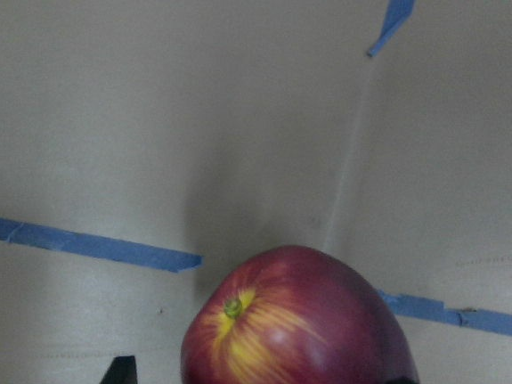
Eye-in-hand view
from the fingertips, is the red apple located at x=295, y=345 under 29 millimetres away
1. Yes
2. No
2. No
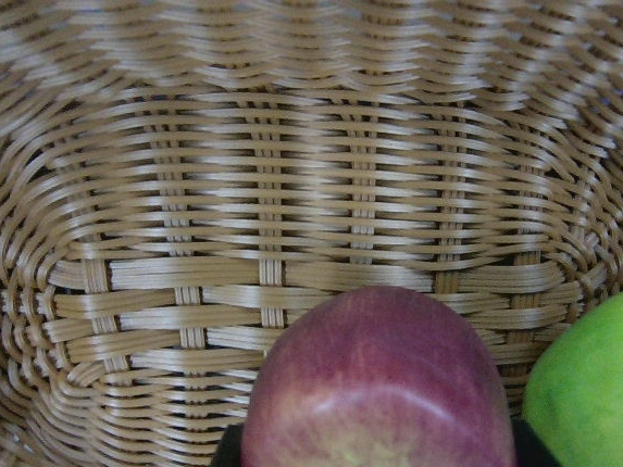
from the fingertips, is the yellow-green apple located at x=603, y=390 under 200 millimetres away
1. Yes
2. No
1. Yes
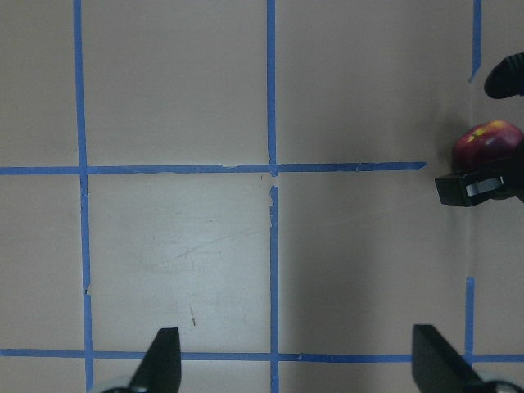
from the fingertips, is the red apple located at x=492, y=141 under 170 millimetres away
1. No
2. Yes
1. No
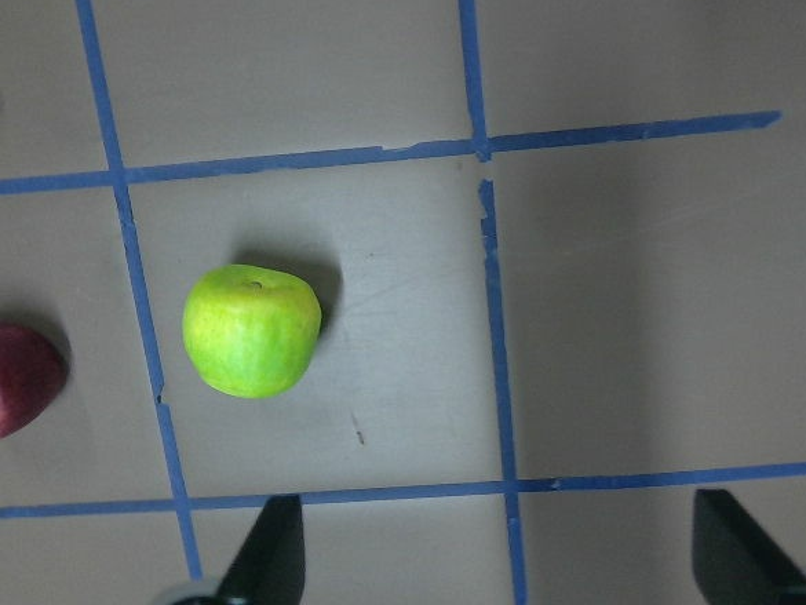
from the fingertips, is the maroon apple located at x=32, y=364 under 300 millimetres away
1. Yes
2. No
2. No
